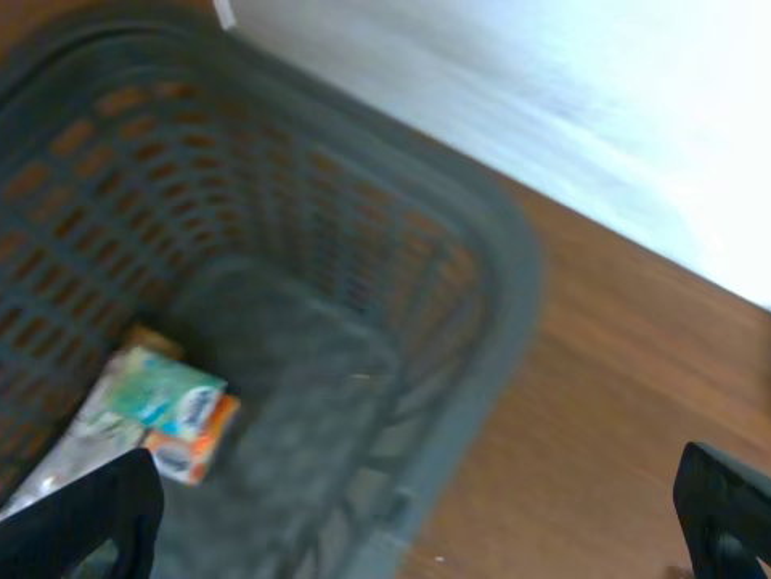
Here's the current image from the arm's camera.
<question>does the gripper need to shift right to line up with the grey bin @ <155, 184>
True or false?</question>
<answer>false</answer>
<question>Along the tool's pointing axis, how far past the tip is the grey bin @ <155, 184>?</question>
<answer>About 0.300 m, forward only.</answer>
